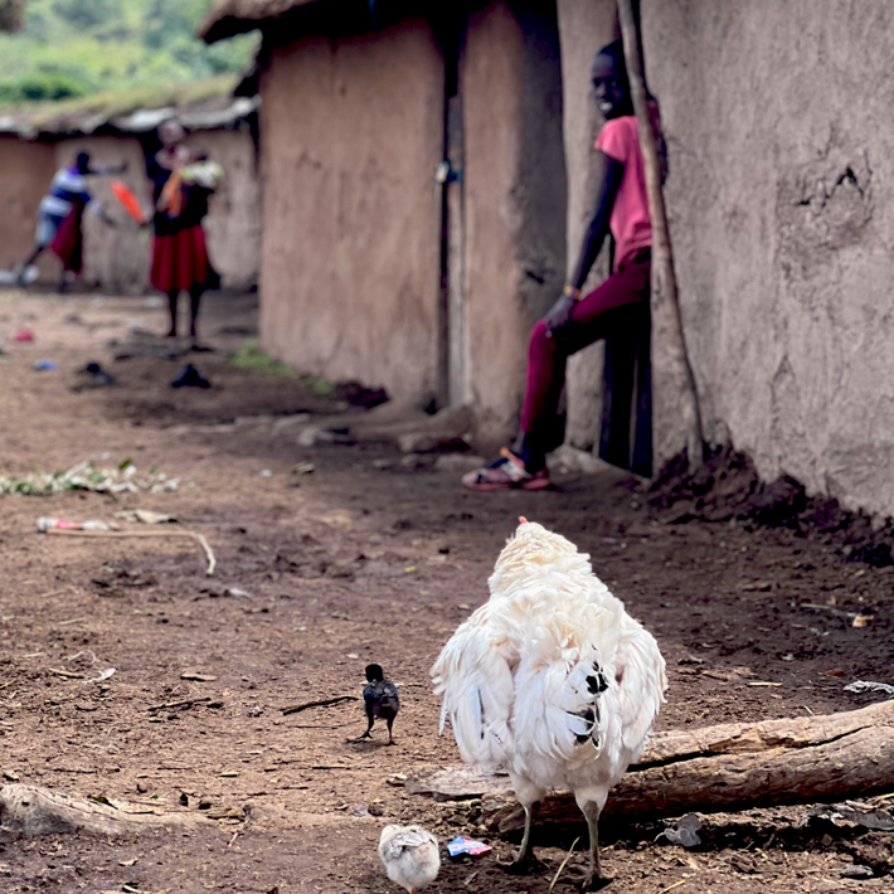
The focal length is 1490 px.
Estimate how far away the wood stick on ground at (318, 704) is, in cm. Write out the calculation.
Endpoints: (281, 712), (357, 695)
Actual size ≈ 23.6 cm
Size in pixels = sqrt((357 - 281)^2 + (712 - 695)^2) = 78 px
Depth = focal length * actual size / size in pixels = 1490 * 23.6 / 78 = 450.8 cm
